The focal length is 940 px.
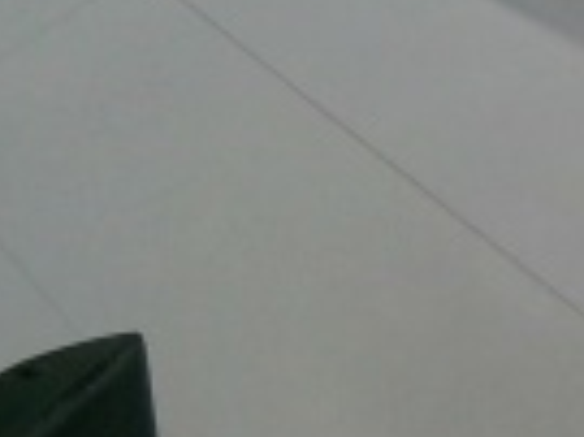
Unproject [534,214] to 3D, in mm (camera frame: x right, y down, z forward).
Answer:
(64, -2, 246)

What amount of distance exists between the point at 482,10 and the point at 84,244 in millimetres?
137

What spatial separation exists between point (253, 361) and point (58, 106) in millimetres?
118

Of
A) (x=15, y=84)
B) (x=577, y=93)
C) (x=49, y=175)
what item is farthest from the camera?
(x=15, y=84)

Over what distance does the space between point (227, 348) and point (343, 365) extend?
32 mm

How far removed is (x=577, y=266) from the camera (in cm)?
23.2

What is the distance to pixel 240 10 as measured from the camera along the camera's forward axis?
12.82 inches

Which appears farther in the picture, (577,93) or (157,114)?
(157,114)

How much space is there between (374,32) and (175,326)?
11.3 centimetres

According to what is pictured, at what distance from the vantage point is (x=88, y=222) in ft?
0.943

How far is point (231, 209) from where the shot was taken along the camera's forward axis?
27.6 cm

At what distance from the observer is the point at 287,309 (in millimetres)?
250

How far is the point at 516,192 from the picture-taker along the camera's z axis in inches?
9.91

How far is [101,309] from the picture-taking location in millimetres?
267

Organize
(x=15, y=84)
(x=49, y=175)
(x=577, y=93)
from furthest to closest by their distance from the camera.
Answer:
1. (x=15, y=84)
2. (x=49, y=175)
3. (x=577, y=93)

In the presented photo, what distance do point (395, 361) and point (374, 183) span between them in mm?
57

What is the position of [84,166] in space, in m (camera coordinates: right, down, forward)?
(-0.057, -0.014, 0.301)

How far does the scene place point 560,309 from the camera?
0.742ft

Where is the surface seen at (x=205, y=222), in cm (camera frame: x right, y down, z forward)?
(-2.2, 0.2, 27.6)

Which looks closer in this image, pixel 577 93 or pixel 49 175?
pixel 577 93

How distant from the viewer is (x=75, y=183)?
0.298 m

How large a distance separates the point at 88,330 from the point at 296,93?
0.092 m
